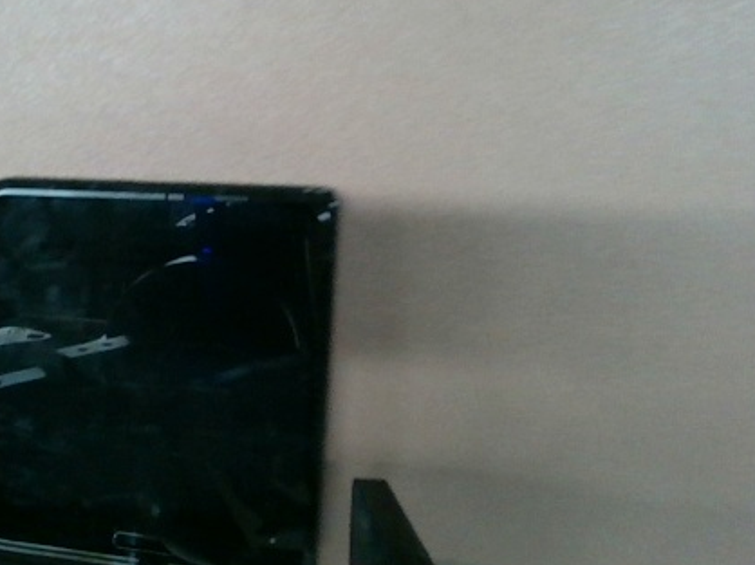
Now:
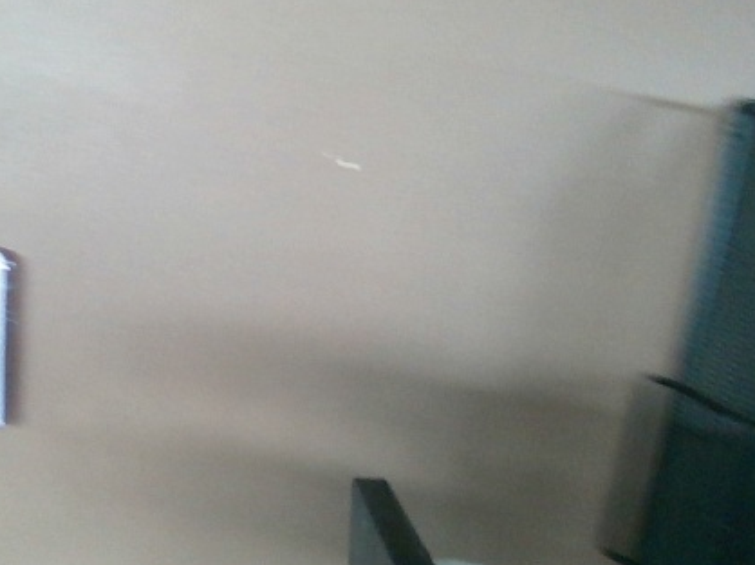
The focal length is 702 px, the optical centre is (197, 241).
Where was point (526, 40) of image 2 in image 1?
out of view
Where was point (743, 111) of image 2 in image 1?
out of view
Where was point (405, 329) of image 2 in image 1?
out of view
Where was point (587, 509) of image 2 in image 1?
out of view
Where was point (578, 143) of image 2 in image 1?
out of view
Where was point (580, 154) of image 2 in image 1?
out of view
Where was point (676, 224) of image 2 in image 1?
out of view
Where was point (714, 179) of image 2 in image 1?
out of view
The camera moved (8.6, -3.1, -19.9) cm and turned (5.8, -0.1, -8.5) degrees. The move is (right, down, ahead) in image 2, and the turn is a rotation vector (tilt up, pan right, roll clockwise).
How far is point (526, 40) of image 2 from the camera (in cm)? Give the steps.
In image 1: out of view, so can't triangulate
Depth by eye ~ 32.4 cm
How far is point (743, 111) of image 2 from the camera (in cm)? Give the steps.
In image 1: out of view, so can't triangulate
Depth by eye ~ 31.9 cm
